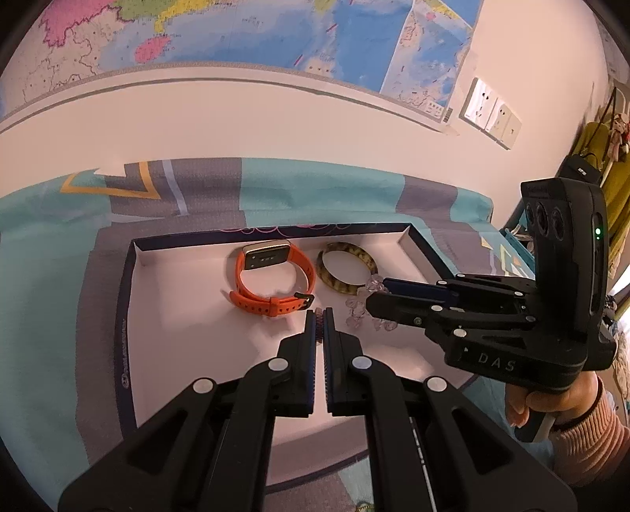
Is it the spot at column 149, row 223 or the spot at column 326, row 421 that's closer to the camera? The spot at column 326, row 421.
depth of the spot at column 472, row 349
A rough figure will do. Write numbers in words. Four inches.
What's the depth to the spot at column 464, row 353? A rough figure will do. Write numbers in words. Four inches.
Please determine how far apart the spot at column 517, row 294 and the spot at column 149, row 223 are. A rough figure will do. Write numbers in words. Thirteen inches.
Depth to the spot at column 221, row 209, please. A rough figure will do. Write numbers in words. Eleven inches.
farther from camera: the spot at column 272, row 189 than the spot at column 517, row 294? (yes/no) Yes.
